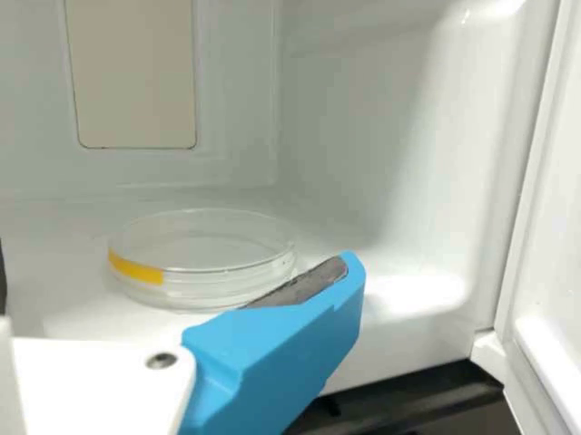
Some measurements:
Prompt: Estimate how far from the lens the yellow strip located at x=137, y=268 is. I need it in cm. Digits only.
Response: 16.9

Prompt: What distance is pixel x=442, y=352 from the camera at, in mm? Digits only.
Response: 183

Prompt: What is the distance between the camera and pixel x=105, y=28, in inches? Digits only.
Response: 13.4

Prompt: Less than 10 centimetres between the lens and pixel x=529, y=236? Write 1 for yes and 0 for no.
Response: 0

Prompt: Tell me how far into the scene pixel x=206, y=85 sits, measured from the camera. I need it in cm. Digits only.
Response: 37.1

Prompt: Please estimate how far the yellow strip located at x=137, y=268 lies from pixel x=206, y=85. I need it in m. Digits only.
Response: 0.246

